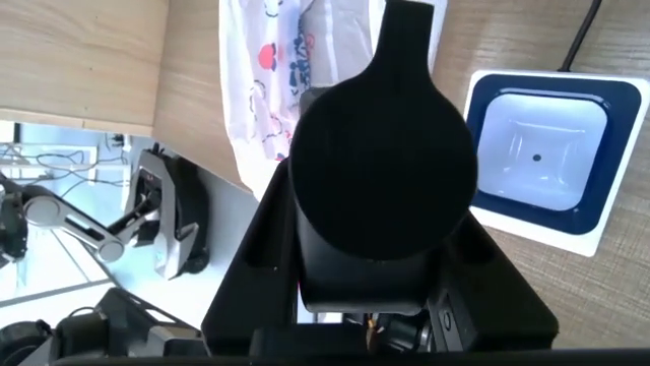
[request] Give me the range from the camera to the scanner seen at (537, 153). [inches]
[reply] The depth is 8.1in.
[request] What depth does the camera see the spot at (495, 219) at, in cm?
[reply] Estimated at 22.6cm.
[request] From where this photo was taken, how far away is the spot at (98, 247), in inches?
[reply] Roughly 55.6in from the viewpoint.
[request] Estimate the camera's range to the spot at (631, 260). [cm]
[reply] Estimated at 22.7cm.
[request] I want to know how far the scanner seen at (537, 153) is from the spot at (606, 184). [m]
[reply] approx 0.038m
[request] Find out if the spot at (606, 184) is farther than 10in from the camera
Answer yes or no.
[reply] No
